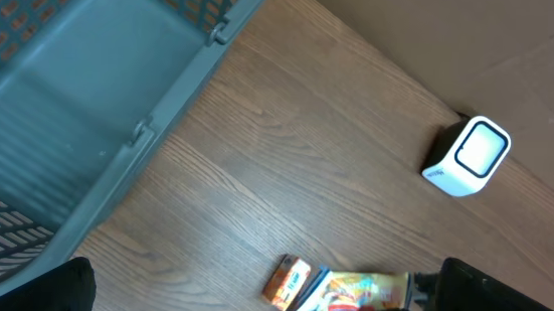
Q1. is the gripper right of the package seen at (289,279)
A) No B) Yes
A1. A

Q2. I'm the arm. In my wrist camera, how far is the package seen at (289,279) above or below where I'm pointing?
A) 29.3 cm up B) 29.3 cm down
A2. B

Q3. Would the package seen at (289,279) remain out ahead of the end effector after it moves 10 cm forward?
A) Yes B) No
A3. A

